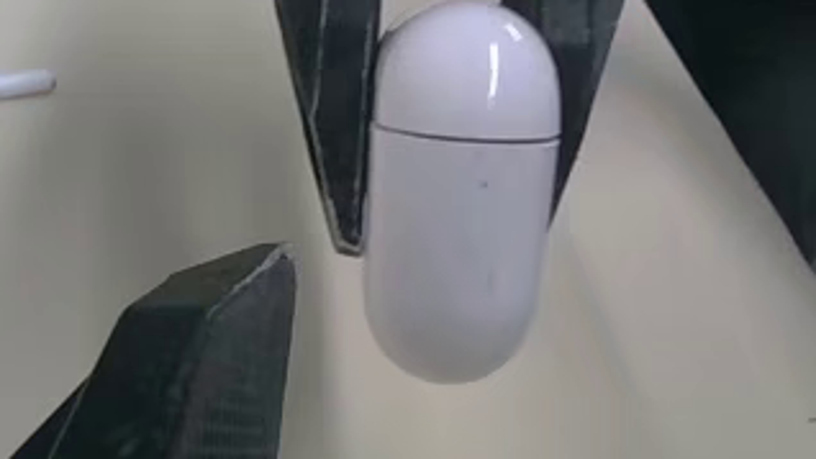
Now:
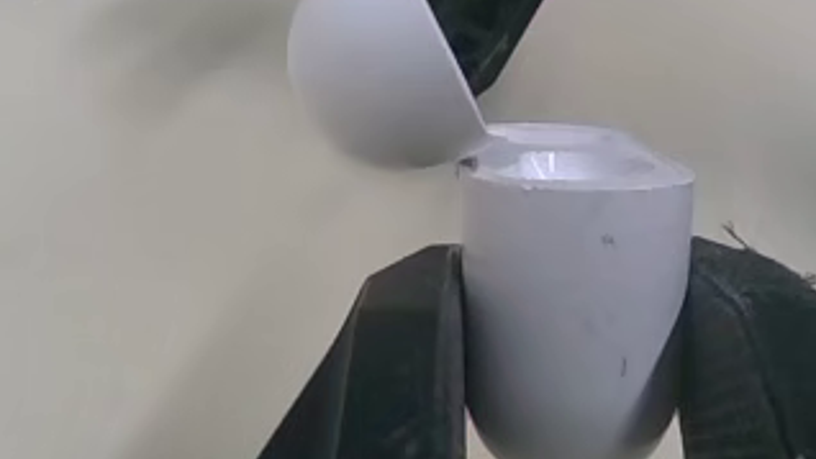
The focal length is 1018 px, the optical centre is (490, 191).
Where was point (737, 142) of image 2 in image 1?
hidden
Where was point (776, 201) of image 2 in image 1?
hidden
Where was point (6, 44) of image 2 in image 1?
out of view
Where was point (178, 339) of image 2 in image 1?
out of view
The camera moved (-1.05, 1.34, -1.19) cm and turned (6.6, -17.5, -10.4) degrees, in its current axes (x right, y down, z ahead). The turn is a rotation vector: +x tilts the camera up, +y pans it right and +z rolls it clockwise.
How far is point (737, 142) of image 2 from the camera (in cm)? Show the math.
Same point in image 1: hidden, so can't triangulate
Depth by eye ≈ 37.6 cm
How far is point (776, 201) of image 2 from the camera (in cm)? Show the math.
Same point in image 1: hidden, so can't triangulate
Depth by eye ≈ 34.4 cm
